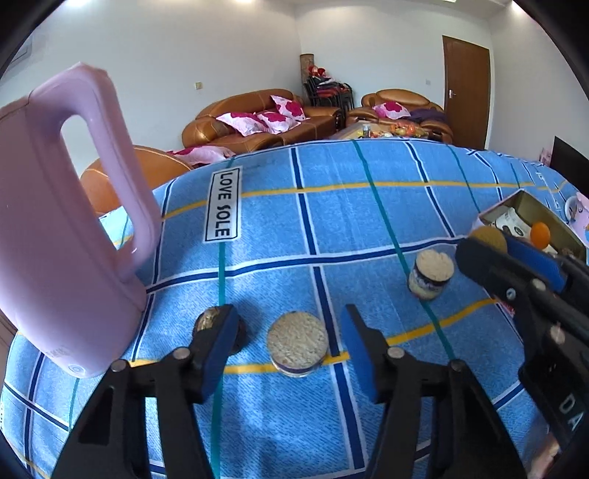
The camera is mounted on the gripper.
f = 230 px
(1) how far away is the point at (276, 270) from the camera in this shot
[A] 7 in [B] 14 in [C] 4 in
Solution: A
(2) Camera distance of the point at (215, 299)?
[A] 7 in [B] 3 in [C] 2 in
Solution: A
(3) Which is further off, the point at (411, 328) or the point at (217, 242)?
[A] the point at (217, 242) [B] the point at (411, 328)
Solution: A
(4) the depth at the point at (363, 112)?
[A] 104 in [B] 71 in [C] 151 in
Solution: A
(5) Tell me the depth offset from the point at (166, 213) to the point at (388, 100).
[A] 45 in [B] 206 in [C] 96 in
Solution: C
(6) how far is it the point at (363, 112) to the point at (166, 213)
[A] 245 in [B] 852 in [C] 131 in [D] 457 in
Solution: C
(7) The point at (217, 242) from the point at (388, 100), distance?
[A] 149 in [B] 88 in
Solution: A
